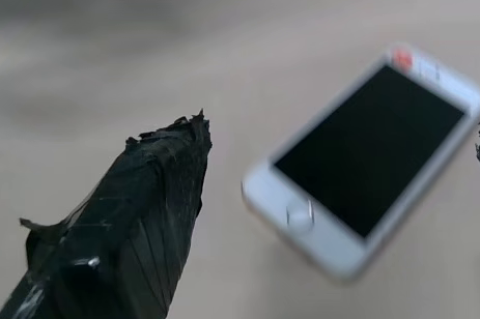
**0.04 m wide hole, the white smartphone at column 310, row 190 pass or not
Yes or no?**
No.

